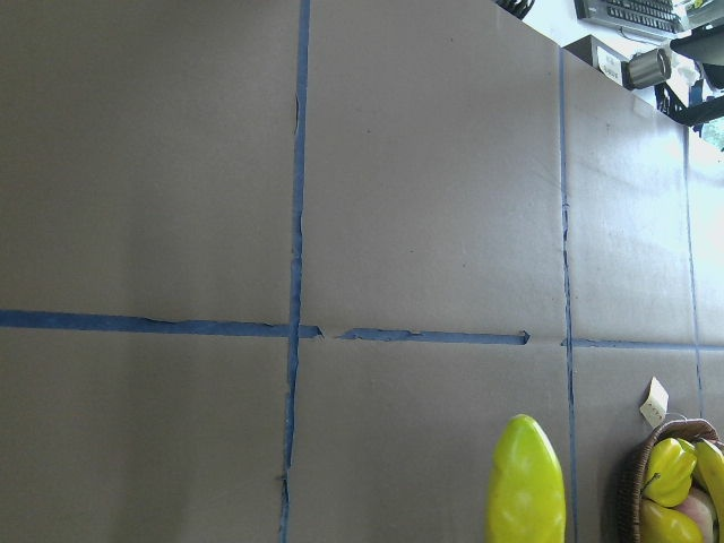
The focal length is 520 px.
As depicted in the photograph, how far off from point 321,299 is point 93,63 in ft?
0.756

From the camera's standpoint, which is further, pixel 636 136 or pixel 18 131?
pixel 636 136

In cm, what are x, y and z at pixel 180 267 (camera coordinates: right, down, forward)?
(-12.5, -0.4, 36.2)

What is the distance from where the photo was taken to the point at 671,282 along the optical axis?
85.2 cm

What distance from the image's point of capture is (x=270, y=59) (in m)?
0.424

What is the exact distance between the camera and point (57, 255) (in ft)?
1.042

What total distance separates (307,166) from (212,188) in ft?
0.285

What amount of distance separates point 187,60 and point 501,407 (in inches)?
17.43

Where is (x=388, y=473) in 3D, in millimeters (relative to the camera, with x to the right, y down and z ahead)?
(23, 174, 457)

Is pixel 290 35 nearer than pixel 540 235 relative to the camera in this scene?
Yes

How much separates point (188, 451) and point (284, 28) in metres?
0.337

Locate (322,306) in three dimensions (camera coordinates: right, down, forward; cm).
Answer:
(-3.2, 2.7, 43.1)

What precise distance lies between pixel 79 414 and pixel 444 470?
0.324m

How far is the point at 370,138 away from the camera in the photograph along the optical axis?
0.481 metres

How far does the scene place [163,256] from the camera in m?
0.356

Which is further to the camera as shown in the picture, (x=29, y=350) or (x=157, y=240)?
(x=157, y=240)

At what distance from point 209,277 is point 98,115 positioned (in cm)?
12.7

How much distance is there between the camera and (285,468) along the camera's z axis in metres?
0.397

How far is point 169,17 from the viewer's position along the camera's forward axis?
375 millimetres

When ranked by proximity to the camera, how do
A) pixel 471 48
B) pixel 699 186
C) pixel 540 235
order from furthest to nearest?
pixel 699 186 → pixel 540 235 → pixel 471 48

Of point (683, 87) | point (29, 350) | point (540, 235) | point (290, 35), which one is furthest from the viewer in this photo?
point (683, 87)

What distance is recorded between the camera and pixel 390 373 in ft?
1.540

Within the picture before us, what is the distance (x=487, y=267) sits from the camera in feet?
1.859
